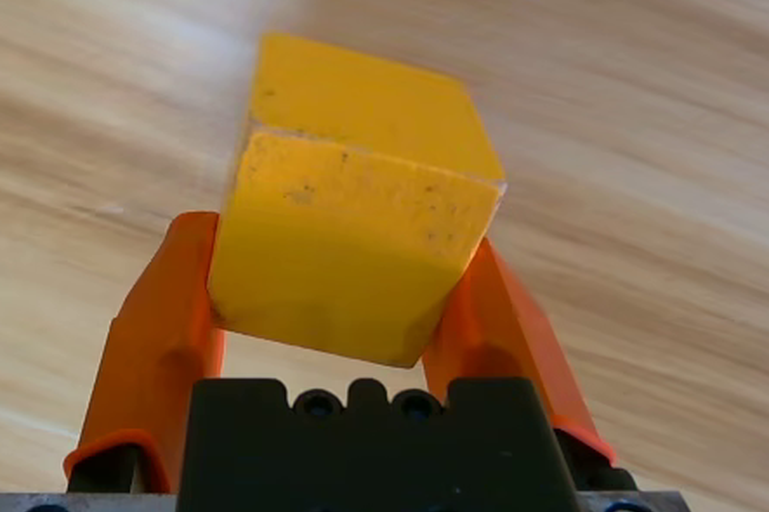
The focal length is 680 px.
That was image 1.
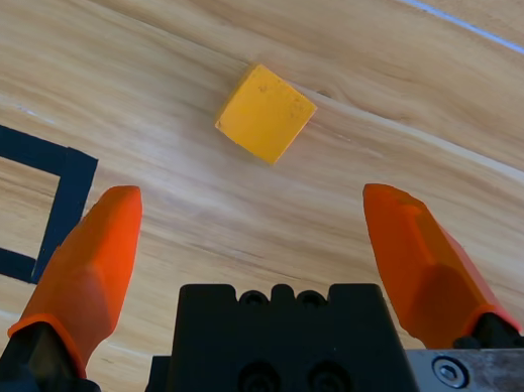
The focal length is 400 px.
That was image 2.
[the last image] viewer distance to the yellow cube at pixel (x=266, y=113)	0.204 m
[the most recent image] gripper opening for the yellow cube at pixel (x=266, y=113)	0.040 m
